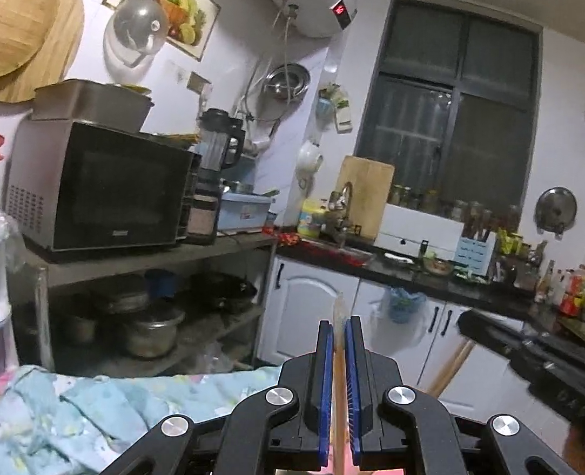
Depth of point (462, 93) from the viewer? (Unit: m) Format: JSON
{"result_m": 1.9}
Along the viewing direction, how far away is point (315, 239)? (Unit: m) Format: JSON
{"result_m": 2.0}
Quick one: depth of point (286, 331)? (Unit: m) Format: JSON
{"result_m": 1.6}
